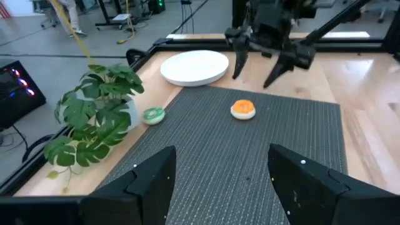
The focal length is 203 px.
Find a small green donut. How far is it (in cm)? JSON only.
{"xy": [153, 115], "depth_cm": 42.8}
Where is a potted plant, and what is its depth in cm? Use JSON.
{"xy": [93, 112], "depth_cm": 33.0}
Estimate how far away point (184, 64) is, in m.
0.617
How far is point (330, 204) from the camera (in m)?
0.061
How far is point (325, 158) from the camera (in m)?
0.322
